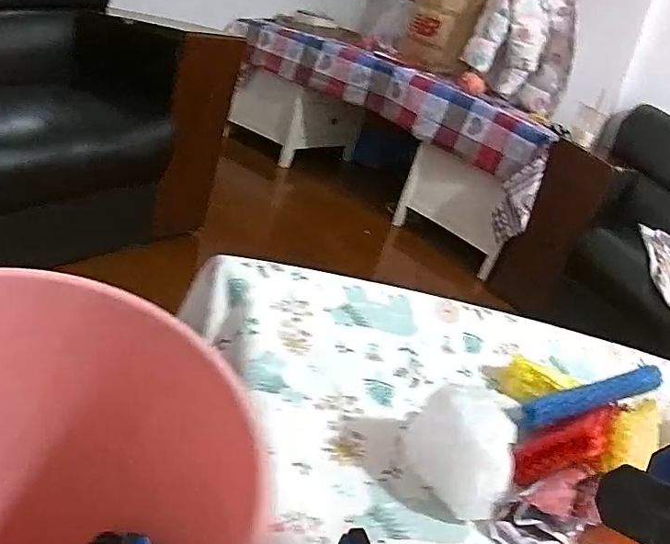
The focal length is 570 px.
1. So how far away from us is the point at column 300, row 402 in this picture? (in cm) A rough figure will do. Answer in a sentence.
The camera is 29cm from the point at column 300, row 402.
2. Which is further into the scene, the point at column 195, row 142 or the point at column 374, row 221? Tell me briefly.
The point at column 374, row 221, by depth.
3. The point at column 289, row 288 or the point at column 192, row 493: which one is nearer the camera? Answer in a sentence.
I'd say the point at column 192, row 493.
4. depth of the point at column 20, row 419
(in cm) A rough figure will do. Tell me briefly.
28cm or so.
